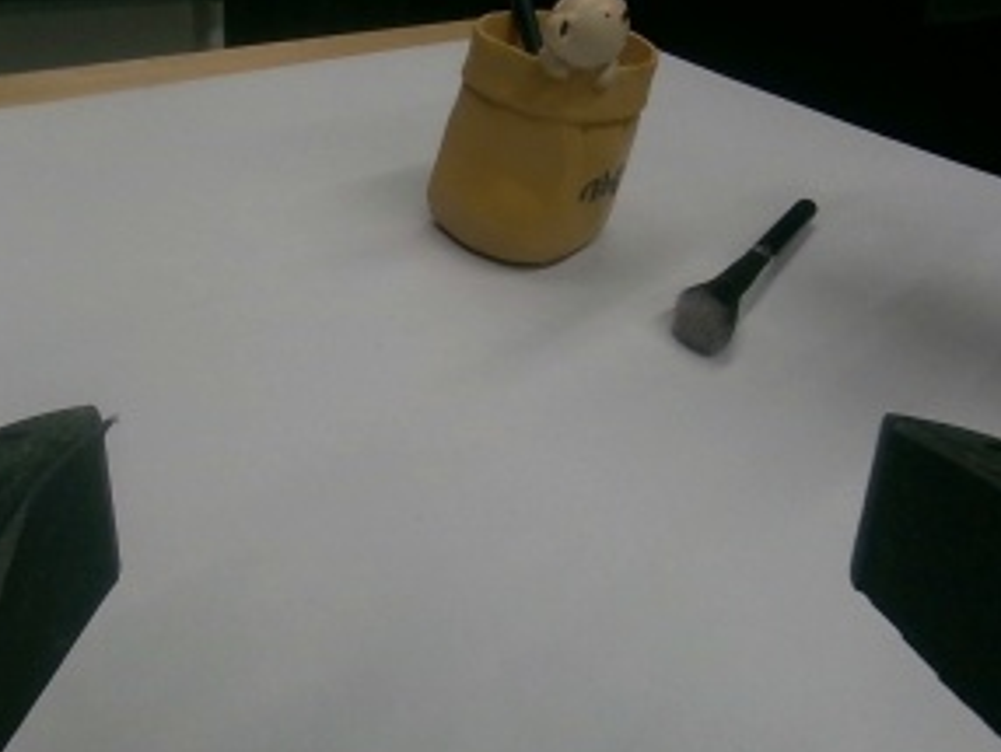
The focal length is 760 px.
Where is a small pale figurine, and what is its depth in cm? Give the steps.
Position in the image: (589, 26)
Opposite edges: (548, 18), (620, 44)
Size in pixels = sqrt((620 - 548)^2 + (44 - 18)^2) = 77 px
Actual size: about 2.6 cm
Depth = focal length * actual size / size in pixels = 760 * 2.6 / 77 = 25.7 cm
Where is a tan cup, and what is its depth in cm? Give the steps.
Position in the image: (537, 138)
Opposite edges: (453, 115), (624, 164)
Size in pixels = sqrt((624 - 453)^2 + (164 - 115)^2) = 178 px
Actual size: about 7.0 cm
Depth = focal length * actual size / size in pixels = 760 * 7.0 / 178 = 29.9 cm
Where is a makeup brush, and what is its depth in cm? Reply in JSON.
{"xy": [708, 313], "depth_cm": 27.3}
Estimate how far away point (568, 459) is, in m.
0.23
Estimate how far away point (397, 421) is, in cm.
23.2
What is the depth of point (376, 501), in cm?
20.5
